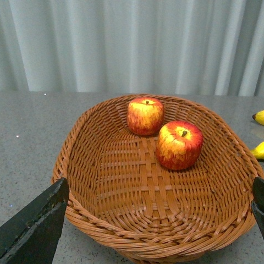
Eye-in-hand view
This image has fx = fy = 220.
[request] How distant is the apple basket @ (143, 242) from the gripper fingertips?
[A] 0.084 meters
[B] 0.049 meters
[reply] [A] 0.084 meters
